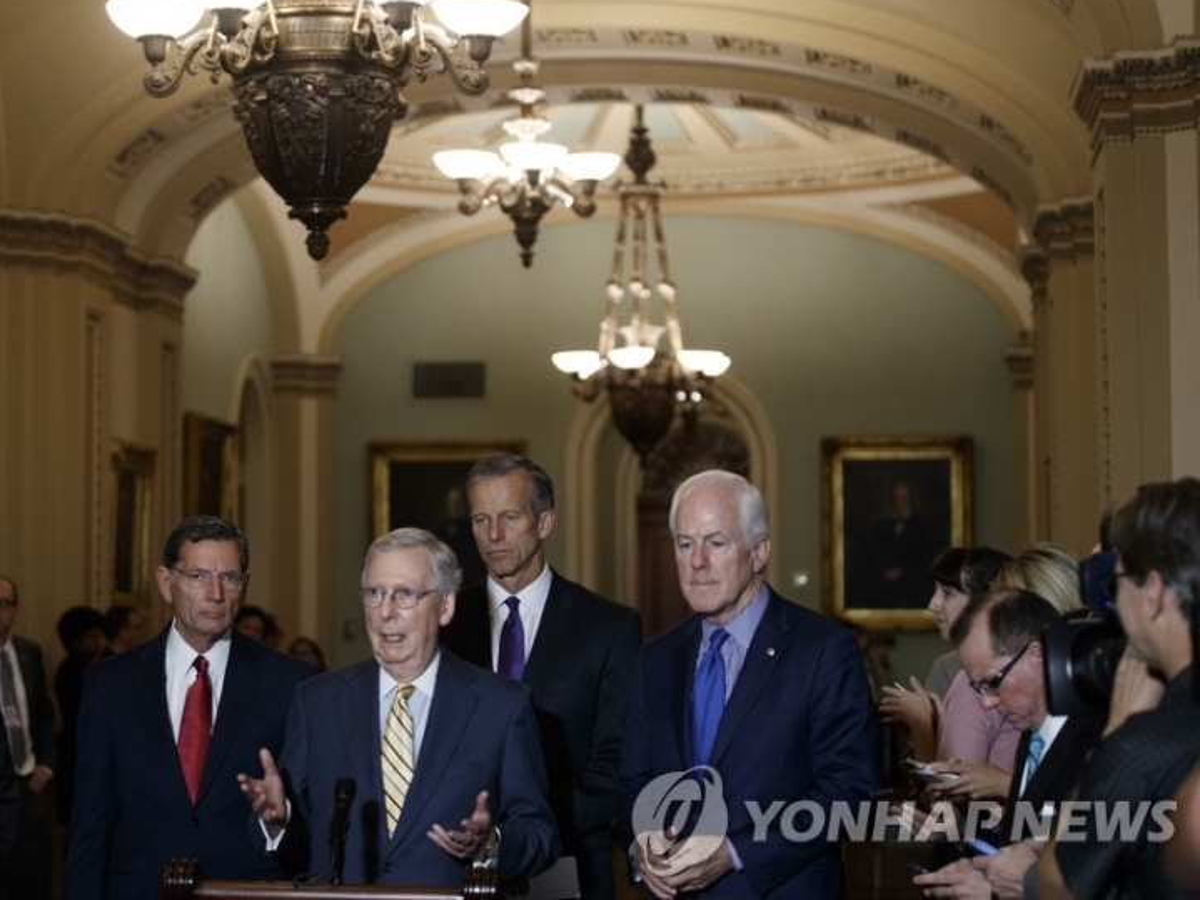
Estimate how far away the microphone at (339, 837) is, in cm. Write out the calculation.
Edge pixels: (345, 777), (333, 884)
True span across the view ≈ 19.9 cm
Apparent span = √((345 − 333)² + (884 − 777)²) = 108 px
Focal length ≈ 2270 px
Distance from the camera = focal length × true span ÷ apparent span = 2270 × 19.9 ÷ 108 = 418.3 cm
